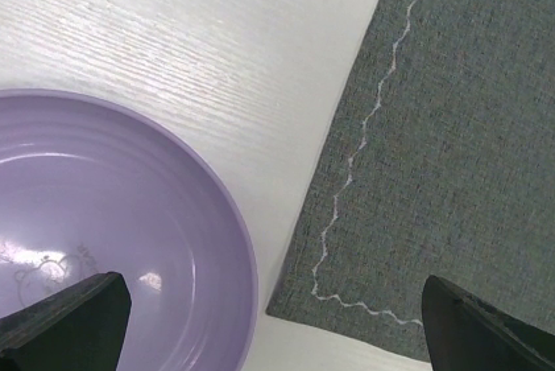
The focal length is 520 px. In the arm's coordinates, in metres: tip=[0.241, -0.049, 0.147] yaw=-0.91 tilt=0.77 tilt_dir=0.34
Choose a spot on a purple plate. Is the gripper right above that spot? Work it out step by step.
Purple plate: at (9, 194)
Spot straight below the gripper: (212, 217)
Error right in the picture ≈ -0.097 m
Error up in the picture ≈ 0.013 m
Picture right, in the arm's axes = (cos(yaw), sin(yaw)) = (cos(-0.91), sin(-0.91)) = (0.614, -0.790)
Picture up, in the arm's axes = (-sin(yaw), cos(yaw)) = (0.790, 0.614)
Move = error right · picture right + error up · picture up = -0.097 · (0.614, -0.790) + 0.013 · (0.790, 0.614) = (-0.049, 0.085) m
New position = tip + move = (0.241, -0.049) + (-0.049, 0.085) = (0.192, 0.036) m
Length of the move = √((-0.049)² + 0.085²) = 0.098 m
Lined up (within 0.02 m)? 0.098 ≥ 0.02, so no
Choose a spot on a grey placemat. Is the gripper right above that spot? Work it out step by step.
Grey placemat: at (516, 137)
Spot straight below the gripper: (212, 217)
Error right in the picture ≈ 0.195 m
Error up in the picture ≈ 0.042 m
Picture right, in the arm's axes = (cos(yaw), sin(yaw)) = (cos(-0.91), sin(-0.91)) = (0.614, -0.790)
Picture up, in the arm's axes = (-sin(yaw), cos(yaw)) = (0.790, 0.614)
Move = error right · picture right + error up · picture up = 0.195 · (0.614, -0.790) + 0.042 · (0.790, 0.614) = (0.153, -0.128) m
New position = tip + move = (0.241, -0.049) + (0.153, -0.128) = (0.394, -0.177) m
Length of the move = √(0.153² + (-0.128)²) = 0.199 m
Lined up (within 0.02 m)? 0.199 ≥ 0.02, so no
